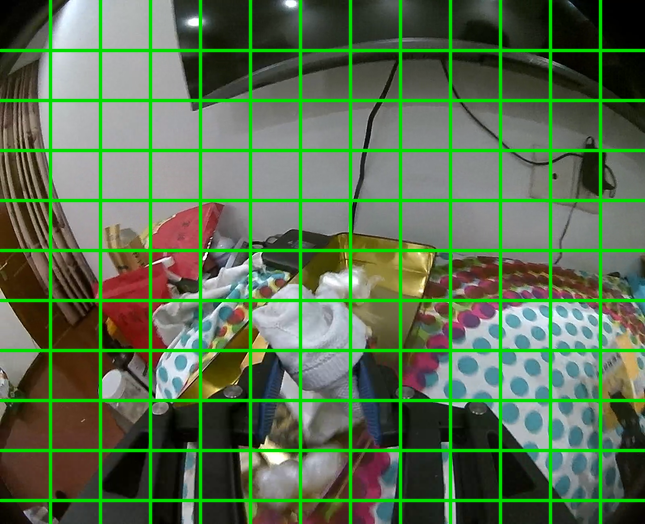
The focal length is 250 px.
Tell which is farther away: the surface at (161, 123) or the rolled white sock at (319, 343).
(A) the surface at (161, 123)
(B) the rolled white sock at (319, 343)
(A) the surface at (161, 123)
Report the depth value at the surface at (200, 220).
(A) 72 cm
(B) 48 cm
(B) 48 cm
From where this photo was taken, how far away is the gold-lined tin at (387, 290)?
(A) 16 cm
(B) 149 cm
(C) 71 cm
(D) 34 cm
(D) 34 cm
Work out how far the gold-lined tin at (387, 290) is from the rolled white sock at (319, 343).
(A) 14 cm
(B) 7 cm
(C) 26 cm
(C) 26 cm
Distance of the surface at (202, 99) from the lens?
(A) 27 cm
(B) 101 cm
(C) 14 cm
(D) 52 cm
(A) 27 cm
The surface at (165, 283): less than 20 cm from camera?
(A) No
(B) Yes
(A) No
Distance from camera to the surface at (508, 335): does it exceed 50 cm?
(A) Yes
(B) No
(B) No
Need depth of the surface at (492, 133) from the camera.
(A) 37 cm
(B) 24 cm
(B) 24 cm
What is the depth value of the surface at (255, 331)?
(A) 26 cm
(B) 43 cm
(A) 26 cm
